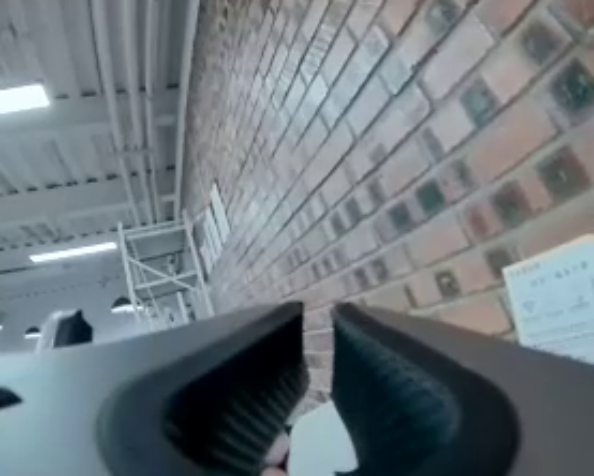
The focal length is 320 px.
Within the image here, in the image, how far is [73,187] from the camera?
3.672 m

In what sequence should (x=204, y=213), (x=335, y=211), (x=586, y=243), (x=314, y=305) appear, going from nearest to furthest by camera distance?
(x=586, y=243)
(x=335, y=211)
(x=314, y=305)
(x=204, y=213)

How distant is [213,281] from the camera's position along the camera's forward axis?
261.7 centimetres

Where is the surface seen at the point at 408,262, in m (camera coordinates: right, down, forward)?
(0.183, 0.046, 0.535)

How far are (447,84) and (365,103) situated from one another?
0.172 meters

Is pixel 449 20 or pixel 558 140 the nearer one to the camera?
pixel 558 140

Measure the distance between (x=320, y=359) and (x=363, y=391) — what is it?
3.153ft

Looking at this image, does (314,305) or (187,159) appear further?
(187,159)

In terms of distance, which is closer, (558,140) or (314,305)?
(558,140)

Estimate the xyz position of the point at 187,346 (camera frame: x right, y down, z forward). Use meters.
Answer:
(-0.027, 0.028, 0.082)

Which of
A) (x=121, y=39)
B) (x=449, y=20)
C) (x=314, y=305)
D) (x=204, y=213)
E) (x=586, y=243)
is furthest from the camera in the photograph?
(x=204, y=213)

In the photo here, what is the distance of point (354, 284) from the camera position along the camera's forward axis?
0.708 metres

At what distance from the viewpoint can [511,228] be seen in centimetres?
34.7

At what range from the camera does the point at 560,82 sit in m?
0.234

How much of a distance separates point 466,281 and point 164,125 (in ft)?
9.558

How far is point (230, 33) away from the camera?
100.6 centimetres

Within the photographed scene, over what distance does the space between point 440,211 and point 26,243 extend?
5.957m

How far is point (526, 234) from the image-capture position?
1.086 ft

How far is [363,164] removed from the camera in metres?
0.561

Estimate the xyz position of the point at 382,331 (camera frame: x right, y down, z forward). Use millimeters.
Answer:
(24, 28, 95)

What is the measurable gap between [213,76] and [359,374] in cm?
149.3

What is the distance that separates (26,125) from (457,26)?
10.433ft

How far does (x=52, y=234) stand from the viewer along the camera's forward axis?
4412 millimetres
